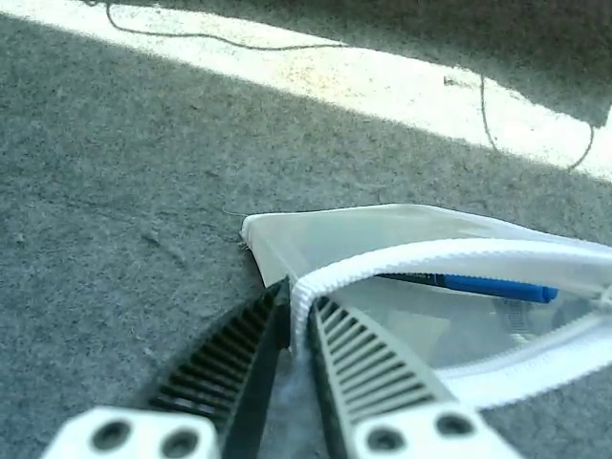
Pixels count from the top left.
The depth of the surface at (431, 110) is 35 cm.
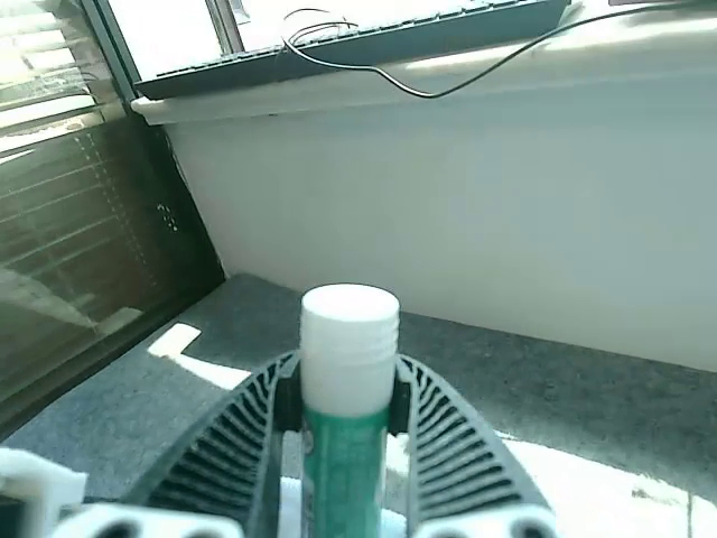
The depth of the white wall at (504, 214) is 44 cm.
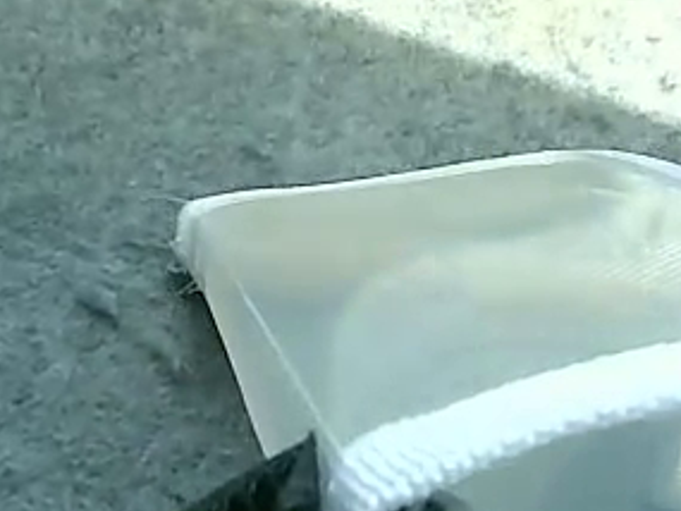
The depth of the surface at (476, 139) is 33 cm.
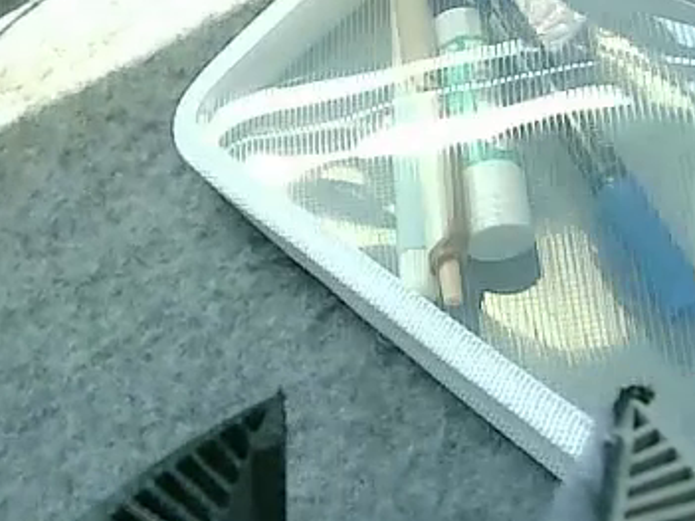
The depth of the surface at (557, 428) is 21 cm.
